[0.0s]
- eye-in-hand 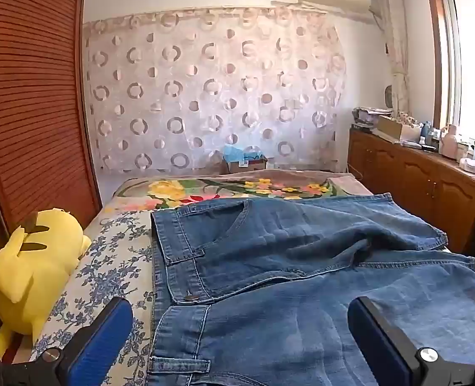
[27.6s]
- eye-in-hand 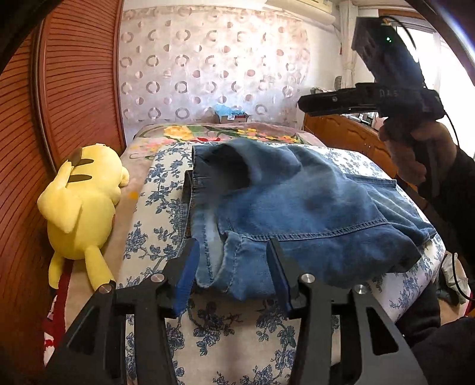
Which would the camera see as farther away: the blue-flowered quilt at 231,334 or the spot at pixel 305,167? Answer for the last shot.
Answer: spot at pixel 305,167
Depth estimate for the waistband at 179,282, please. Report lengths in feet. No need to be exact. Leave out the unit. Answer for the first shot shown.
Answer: 1
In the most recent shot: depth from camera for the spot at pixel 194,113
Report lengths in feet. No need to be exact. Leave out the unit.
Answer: 6
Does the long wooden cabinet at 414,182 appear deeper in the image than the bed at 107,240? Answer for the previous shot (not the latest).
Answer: Yes.
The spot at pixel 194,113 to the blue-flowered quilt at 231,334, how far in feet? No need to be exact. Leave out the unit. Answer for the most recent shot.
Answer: 7
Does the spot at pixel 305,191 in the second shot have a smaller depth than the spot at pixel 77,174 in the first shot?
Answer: Yes.
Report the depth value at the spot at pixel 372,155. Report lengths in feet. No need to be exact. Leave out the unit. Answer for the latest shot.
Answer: 4
